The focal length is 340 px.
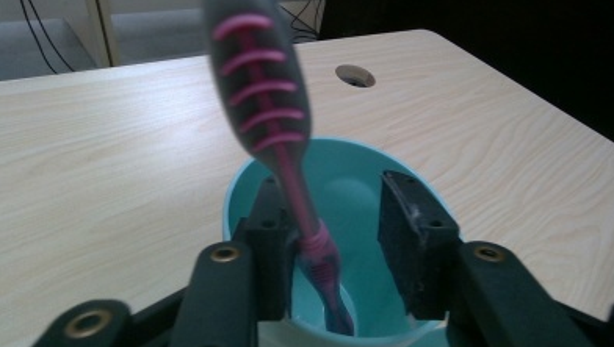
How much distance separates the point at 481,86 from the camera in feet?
1.528

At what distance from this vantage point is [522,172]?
34.3 centimetres

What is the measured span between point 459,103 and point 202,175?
323 millimetres

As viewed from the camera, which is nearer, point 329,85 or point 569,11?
point 329,85

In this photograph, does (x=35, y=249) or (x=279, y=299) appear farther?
(x=35, y=249)

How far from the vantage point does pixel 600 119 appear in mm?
585

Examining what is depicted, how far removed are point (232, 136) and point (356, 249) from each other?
0.155m

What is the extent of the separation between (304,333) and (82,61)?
63.84 inches

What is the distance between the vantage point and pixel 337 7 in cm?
135.4

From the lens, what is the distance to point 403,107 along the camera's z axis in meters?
0.383

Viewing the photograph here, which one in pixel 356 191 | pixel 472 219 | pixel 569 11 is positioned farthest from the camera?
pixel 569 11

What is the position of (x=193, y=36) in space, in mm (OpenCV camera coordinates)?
(-572, -690, 1714)

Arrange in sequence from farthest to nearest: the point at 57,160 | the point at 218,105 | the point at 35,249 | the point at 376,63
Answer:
the point at 376,63, the point at 218,105, the point at 57,160, the point at 35,249

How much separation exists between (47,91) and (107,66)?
1266 mm

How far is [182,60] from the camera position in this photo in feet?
1.149

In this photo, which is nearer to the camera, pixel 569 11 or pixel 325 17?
pixel 569 11

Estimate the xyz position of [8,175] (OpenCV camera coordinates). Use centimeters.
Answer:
(-19.1, 0.2, 21.6)

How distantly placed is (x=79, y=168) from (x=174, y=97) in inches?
4.18

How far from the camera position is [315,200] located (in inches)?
6.77

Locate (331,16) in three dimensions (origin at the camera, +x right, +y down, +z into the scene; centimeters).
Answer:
(9.9, -64.4, 139.7)

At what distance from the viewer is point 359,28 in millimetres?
1286

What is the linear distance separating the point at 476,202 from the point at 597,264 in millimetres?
104

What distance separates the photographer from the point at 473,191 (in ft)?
1.005
